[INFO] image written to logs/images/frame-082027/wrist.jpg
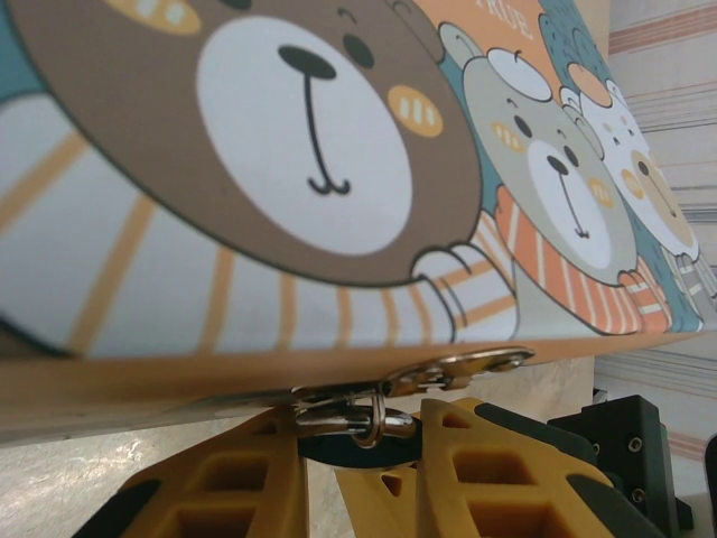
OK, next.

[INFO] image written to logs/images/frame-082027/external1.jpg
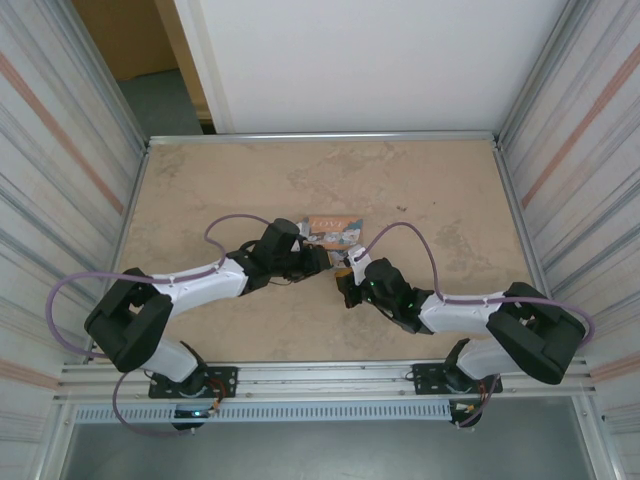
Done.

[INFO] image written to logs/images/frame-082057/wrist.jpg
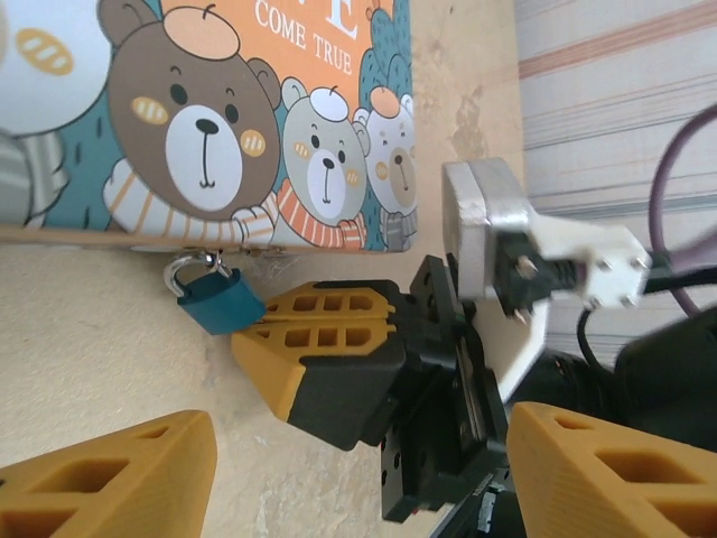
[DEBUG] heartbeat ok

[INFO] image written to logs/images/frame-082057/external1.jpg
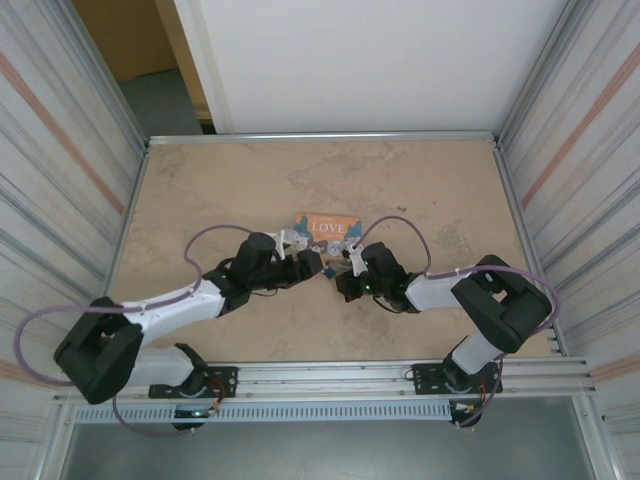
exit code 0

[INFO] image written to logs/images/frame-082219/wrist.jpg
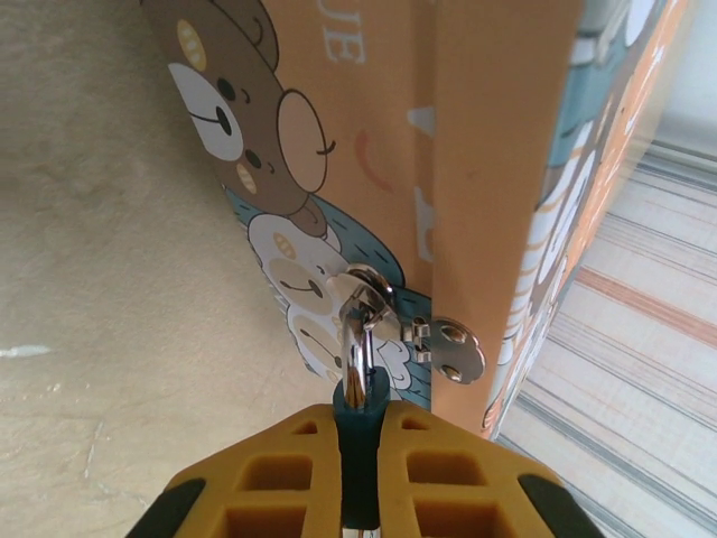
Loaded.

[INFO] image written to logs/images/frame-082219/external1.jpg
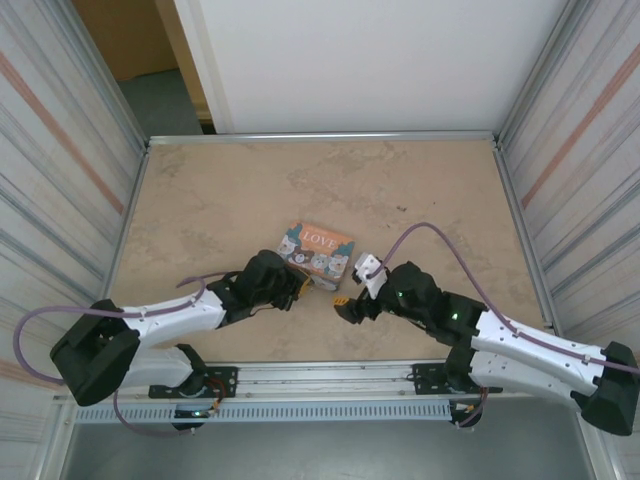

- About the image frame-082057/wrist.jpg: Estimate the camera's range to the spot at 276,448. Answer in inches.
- approx. 8.7 inches
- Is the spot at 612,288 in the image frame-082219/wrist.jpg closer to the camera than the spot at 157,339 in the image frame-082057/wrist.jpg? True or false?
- false
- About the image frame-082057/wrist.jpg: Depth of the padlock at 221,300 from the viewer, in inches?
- approx. 6.2 inches
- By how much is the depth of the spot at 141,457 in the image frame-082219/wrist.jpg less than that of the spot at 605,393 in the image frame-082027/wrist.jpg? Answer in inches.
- 19.0 inches
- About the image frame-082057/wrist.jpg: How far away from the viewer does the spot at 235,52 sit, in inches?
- approx. 4.7 inches
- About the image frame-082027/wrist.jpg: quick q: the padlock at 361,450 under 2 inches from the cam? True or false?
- false
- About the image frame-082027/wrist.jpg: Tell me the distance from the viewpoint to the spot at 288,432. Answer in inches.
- approx. 3.1 inches
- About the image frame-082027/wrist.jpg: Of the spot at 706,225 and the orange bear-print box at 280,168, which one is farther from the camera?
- the spot at 706,225
